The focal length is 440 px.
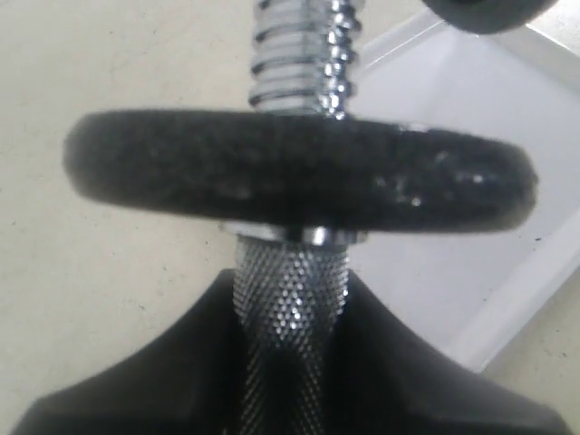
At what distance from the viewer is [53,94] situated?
12.99 inches

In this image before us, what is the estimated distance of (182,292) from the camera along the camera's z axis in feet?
0.794

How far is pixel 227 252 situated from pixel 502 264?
0.148 meters

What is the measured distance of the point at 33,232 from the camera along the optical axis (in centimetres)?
26.8

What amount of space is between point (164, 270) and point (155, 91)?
142 millimetres

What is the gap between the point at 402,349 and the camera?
7.6 cm

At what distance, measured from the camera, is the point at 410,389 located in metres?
0.064

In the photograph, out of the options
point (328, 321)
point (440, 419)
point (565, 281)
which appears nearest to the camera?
point (440, 419)

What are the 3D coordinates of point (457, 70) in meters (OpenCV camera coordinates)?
(0.118, -0.089, 0.315)

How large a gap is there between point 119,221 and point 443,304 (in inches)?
7.44

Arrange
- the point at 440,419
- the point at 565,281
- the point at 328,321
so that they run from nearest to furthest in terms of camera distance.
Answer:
the point at 440,419
the point at 328,321
the point at 565,281

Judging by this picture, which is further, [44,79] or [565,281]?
[44,79]

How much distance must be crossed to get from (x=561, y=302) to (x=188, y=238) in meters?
0.200

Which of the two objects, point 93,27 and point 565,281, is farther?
point 93,27

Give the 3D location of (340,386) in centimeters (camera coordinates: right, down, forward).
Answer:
(1.1, 3.9, 9.3)

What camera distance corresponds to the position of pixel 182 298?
0.240 meters

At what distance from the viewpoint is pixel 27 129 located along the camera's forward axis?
0.313m

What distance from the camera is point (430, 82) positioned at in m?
0.310

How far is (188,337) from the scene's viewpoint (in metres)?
0.080

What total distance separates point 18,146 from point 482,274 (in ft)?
0.990

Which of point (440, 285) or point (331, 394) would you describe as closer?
point (331, 394)

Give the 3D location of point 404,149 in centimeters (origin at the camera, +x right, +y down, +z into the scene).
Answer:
(1.6, -0.7, 6.1)

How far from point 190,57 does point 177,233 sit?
15.3cm
